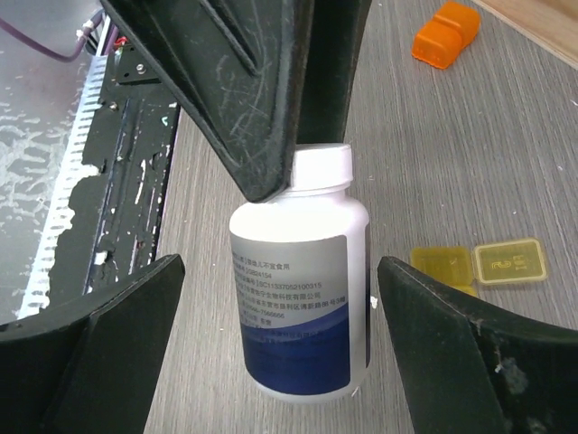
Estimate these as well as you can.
How far sideways must you move the gripper to be aligned with the orange pill box @ column 440, row 41?
[A] 0.14 m to the right
[B] 0.14 m to the left

[A]

Along the tool's pointing axis, how far past the tip is the orange pill box @ column 440, row 41?
[A] 0.12 m
[B] 0.05 m
[C] 0.54 m
[D] 0.25 m

[D]

How far is the white cap @ column 321, row 166 from the end effector fingertips? No need to be exact.

0.06 m

does the white-capped bottle @ column 300, row 244 fall within 0.03 m of gripper tips
[A] No
[B] Yes

[A]

